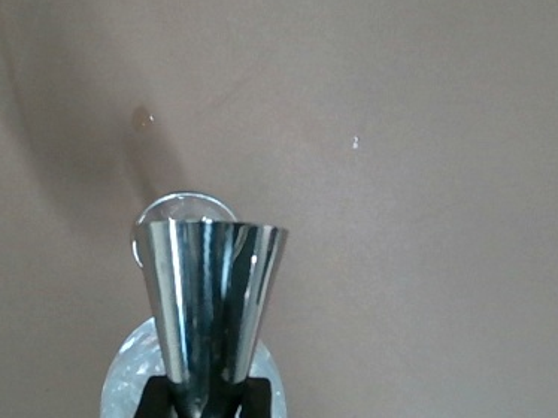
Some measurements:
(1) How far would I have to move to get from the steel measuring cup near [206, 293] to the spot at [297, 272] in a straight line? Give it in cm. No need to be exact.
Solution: 25 centimeters
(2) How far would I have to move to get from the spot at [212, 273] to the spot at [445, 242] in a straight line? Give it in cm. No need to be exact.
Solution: 29 centimeters
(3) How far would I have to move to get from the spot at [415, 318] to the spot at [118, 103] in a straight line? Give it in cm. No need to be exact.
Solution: 26 centimeters
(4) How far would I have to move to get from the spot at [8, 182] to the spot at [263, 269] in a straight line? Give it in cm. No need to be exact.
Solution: 24 centimeters
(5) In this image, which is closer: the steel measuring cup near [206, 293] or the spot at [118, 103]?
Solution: The steel measuring cup near [206, 293]
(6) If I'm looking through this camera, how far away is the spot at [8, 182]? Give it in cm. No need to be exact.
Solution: 33 centimeters
